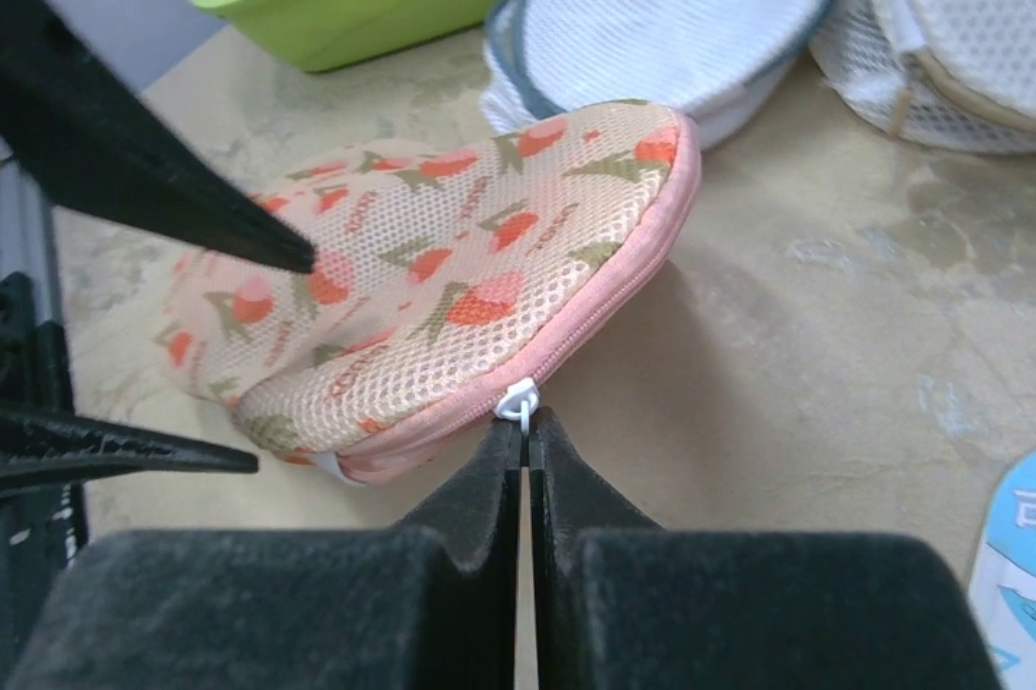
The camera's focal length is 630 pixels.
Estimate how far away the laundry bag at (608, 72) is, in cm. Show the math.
True size ~ 13.6 cm
Edges: (491, 72), (785, 72)
Size in pixels = 785 - 491 = 294 px
Distance = focal length * true size / size in pixels = 630 * 13.6 / 294 = 29.1 cm
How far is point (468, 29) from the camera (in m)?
0.417
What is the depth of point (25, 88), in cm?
12.5
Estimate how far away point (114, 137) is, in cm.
13.8
